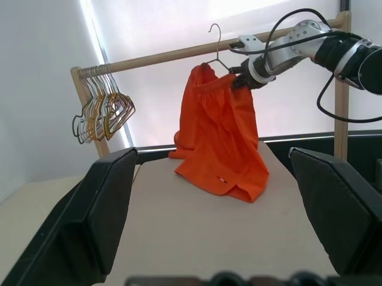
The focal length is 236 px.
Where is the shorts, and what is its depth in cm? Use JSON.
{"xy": [218, 131], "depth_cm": 63.9}
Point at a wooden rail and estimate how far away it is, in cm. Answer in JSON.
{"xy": [178, 53], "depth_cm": 67.7}
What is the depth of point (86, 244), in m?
0.064
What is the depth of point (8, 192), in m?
0.720
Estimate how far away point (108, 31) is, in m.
1.043
